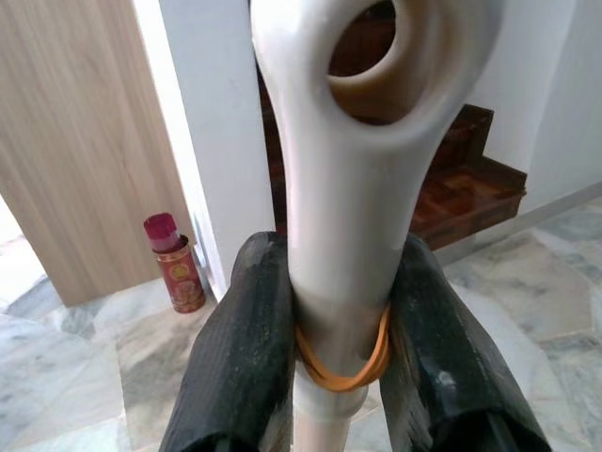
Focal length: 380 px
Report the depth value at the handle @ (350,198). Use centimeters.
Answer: 5.8 centimeters
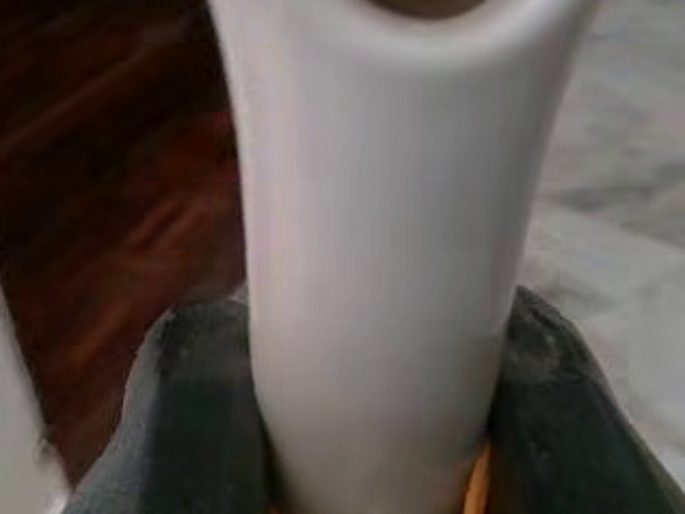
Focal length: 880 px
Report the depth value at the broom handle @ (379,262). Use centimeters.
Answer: 6.1 centimeters
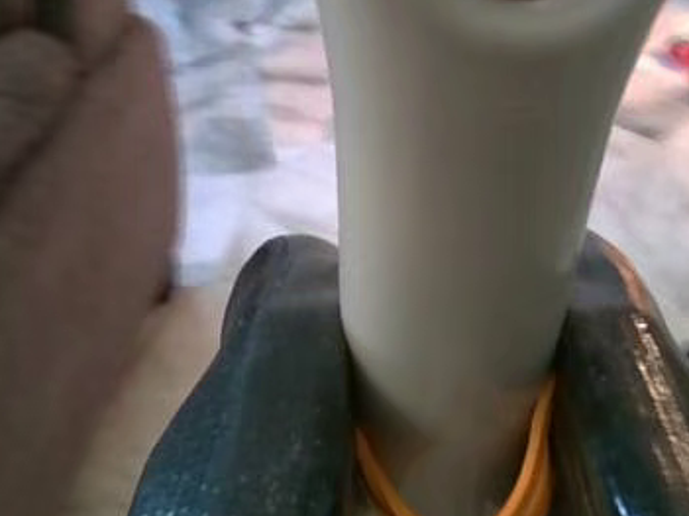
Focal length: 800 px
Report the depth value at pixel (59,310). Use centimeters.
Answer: 84.9 centimeters
